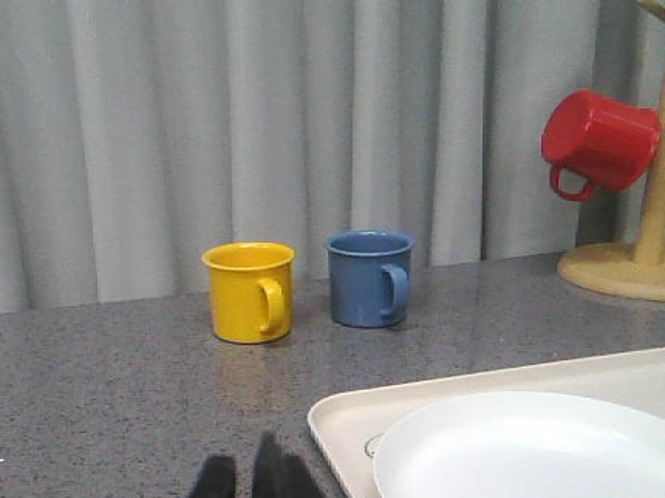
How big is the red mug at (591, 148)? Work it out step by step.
True size ≈ 9.8 cm
Endpoints: (543, 134), (649, 166)
Apparent size = √((649 − 543)² + (166 − 134)²) = 111 px
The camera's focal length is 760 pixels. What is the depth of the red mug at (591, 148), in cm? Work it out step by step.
Distance = focal length × true size / apparent size = 760 × 9.8 / 111 = 67.1 cm
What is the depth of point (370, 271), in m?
0.64
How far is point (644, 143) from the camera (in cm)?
65.5
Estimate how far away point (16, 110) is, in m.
0.69
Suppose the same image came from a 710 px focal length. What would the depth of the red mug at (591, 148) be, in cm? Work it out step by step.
Distance = focal length × true size / apparent size = 710 × 9.8 / 111 = 62.7 cm
